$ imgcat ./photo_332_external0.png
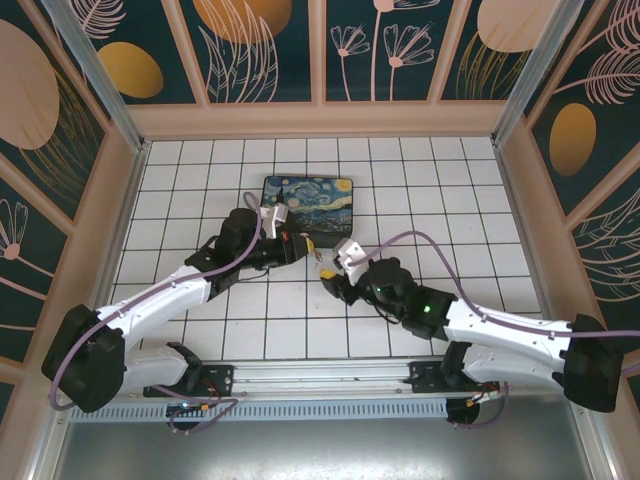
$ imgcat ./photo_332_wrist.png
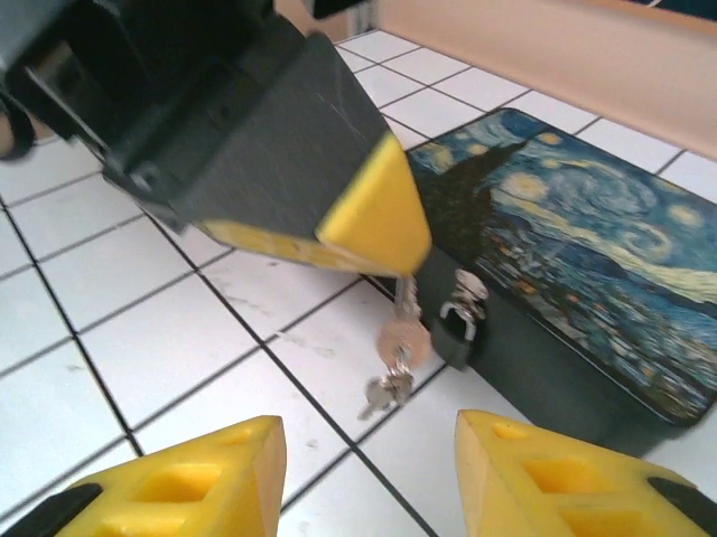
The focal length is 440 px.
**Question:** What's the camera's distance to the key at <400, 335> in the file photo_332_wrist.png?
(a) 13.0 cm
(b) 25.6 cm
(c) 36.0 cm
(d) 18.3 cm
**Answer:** (a)

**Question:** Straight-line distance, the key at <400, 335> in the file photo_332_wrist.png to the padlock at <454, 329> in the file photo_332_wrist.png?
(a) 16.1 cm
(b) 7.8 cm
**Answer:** (a)

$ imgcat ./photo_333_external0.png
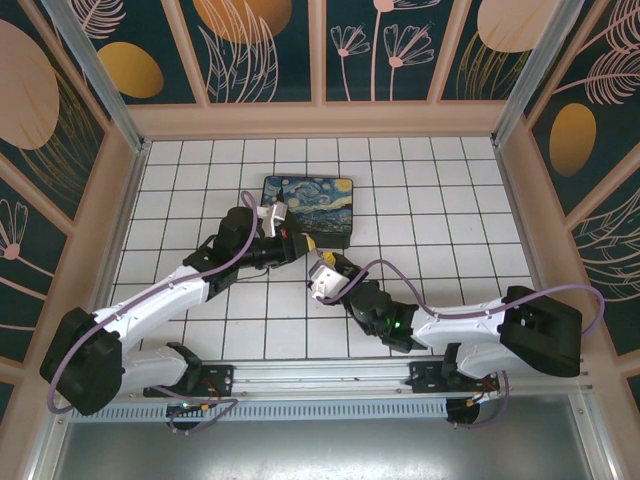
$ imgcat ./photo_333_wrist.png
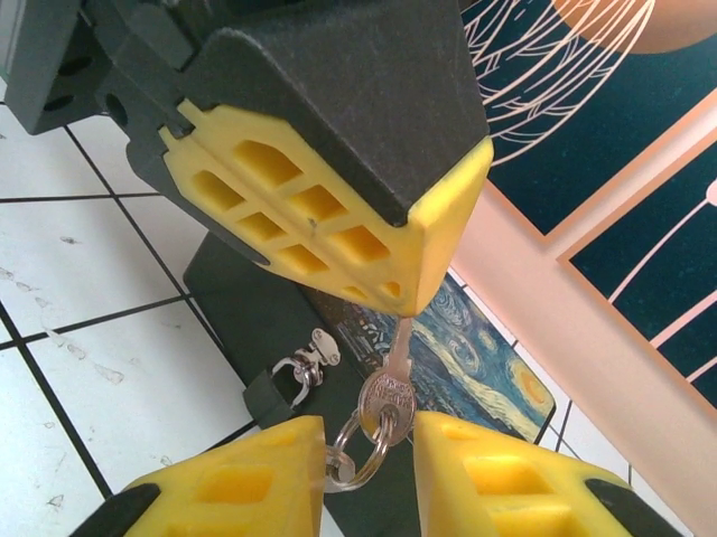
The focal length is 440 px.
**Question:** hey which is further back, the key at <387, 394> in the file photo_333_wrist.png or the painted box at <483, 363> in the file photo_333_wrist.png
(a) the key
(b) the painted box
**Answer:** (b)

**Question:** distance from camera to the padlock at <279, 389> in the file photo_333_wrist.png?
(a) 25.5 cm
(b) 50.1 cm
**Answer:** (a)

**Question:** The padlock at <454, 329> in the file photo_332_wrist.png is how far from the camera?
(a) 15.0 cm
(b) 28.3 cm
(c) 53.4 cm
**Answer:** (b)

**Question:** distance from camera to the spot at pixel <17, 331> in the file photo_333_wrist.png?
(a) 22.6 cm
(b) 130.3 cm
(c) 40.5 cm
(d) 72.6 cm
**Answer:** (a)

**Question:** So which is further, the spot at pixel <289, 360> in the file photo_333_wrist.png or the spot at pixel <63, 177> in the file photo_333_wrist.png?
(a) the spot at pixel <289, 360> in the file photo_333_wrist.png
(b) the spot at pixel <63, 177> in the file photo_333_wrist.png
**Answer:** (b)

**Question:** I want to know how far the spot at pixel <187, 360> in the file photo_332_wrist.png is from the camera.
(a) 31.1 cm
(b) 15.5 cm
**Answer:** (a)

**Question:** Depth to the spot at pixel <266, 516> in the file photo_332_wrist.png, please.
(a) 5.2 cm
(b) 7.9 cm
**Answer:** (b)

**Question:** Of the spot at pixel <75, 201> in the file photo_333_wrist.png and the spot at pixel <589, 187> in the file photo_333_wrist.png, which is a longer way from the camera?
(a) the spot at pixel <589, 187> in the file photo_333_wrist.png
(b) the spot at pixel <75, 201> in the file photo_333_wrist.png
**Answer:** (a)

